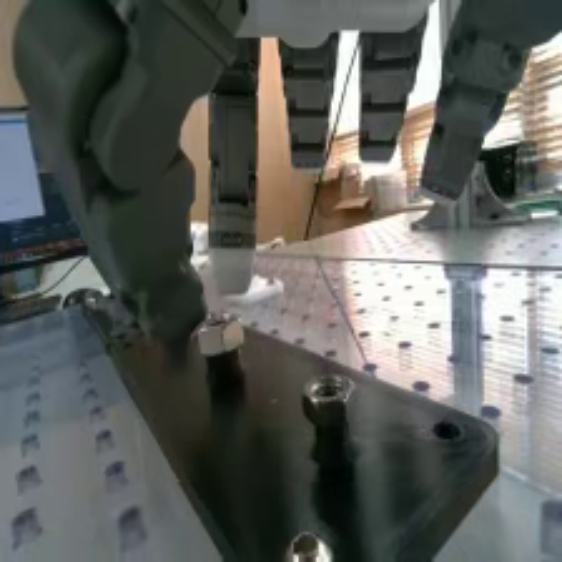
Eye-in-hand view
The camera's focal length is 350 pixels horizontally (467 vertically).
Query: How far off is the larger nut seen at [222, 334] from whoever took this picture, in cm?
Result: Roughly 13.7 centimetres.
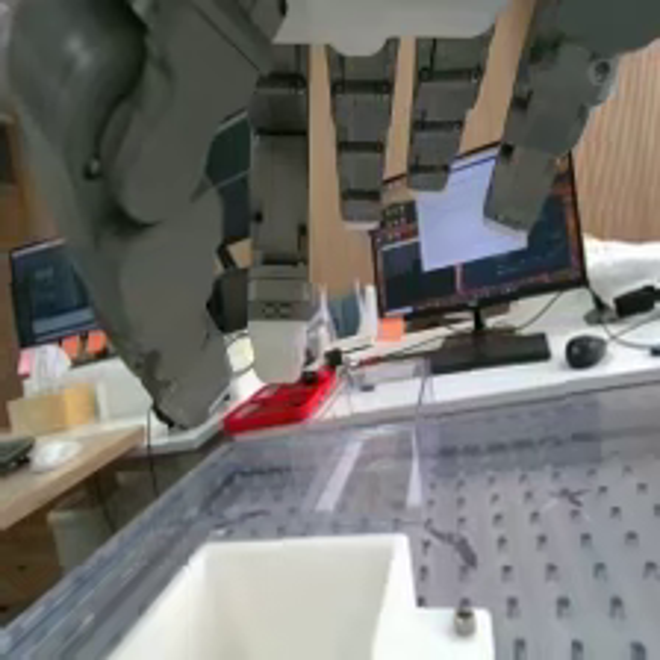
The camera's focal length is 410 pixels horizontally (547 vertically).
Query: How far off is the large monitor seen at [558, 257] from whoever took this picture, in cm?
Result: Roughly 99.0 centimetres.
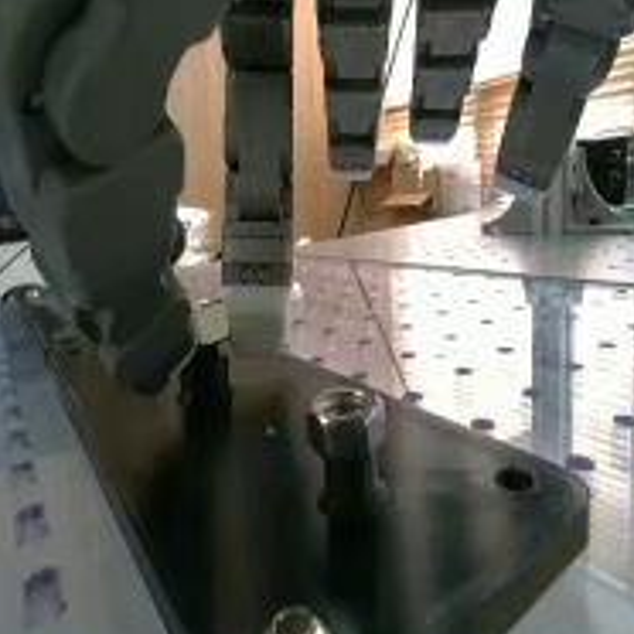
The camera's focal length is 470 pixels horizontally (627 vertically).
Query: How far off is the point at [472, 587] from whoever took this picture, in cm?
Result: Roughly 6.6 centimetres.
